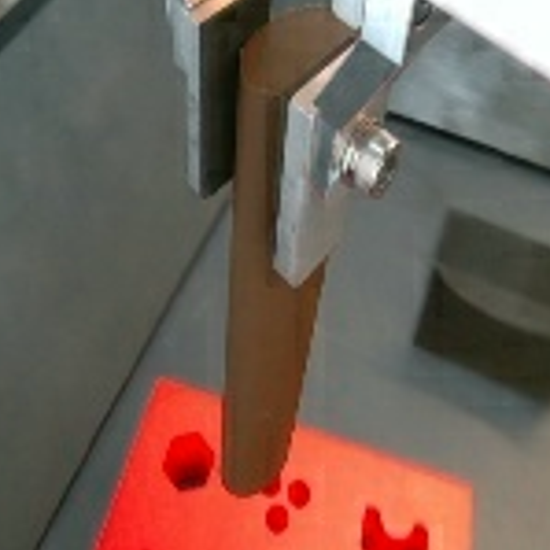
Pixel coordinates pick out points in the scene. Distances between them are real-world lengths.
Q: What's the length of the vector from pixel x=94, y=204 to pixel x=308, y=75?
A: 38.3 centimeters
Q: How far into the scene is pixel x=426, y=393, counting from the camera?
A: 49.4 centimeters
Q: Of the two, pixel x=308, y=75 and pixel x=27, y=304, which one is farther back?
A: Pixel x=27, y=304
